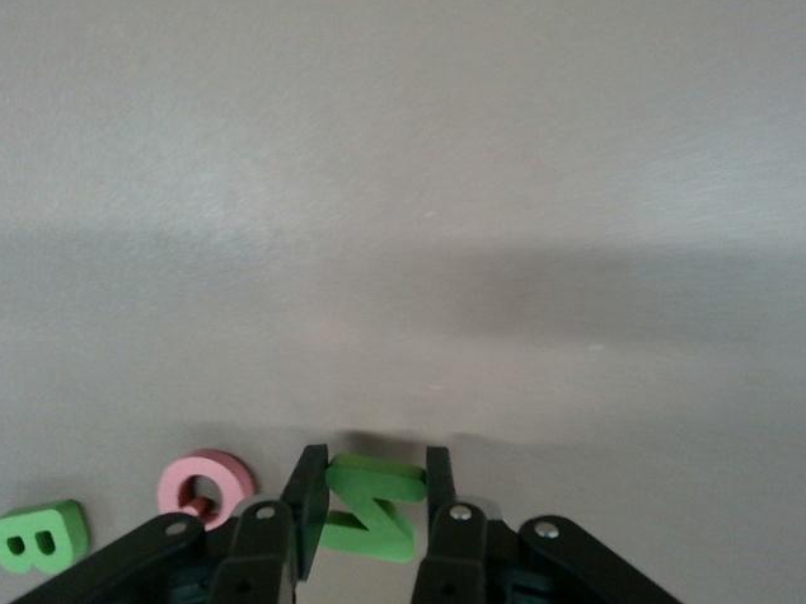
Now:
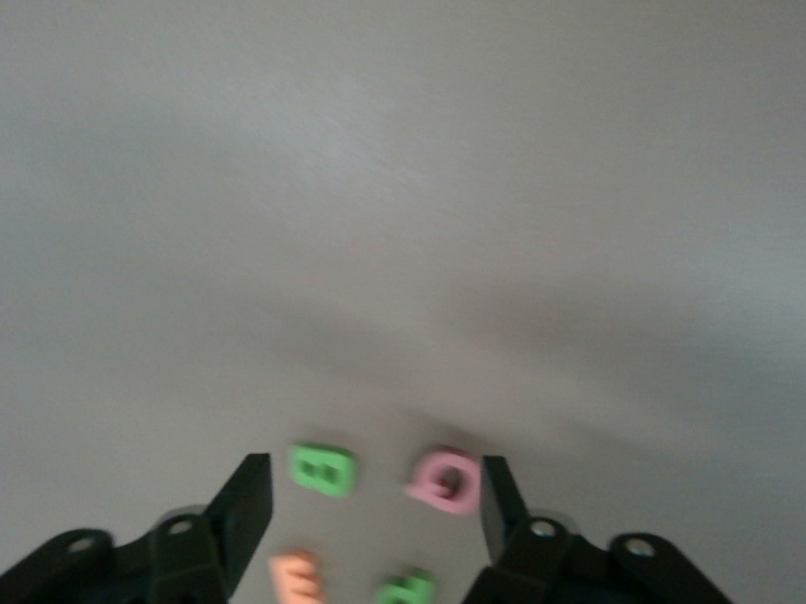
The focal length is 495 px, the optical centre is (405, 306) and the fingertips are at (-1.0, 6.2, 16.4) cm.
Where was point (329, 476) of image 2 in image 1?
[47, 544]
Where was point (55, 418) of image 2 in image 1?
out of view
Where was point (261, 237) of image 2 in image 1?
out of view
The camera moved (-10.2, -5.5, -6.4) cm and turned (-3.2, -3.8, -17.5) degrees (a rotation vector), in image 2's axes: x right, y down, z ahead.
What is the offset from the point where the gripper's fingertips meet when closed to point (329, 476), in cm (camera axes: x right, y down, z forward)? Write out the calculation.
In image 1: (47, 544)
Lens distortion: small
Corrected for the turn = (47, 544) rotated by (3.2, 3.8, 17.5) degrees = (54, 396)
Disparity in x = 54 - 329 = -275 px
Pixels from centre = 54 - 405 = -351 px
Depth = (focal length × move right - pixels from centre × move ahead) / disparity = (495 × (-10.2) - (-351) × (-6.4)) / (-275) = (-5049 - 2246.4) / (-275) = -7295.4 / (-275) = 26.5 cm
Right of the camera = (x - centre x) × depth / focal length = (329 - 405) × 26.5 / 495 = -4.1 cm
Down from the camera = (y - centre y) × depth / focal length = (476 - 306) × 26.5 / 495 = 9.1 cm
Offset = (right, down, depth) - fingertips = (-4.1, 9.1, 26.5) - (-1.0, 6.2, 16.4) = (-3.1, 2.9, 10.1) cm
Between the fingers? no
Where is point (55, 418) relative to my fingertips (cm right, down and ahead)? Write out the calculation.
In image 1: out of view, so can't triangulate
Depth by eye ≈ 29.8 cm
Right of the camera ≈ -21.4 cm
Down from the camera ≈ 6.8 cm
Offset = (right, down, depth) - fingertips = (-21.4, 6.8, 29.8) - (-1.0, 6.2, 16.4) = (-20.4, 0.6, 13.4) cm
Between the fingers? no
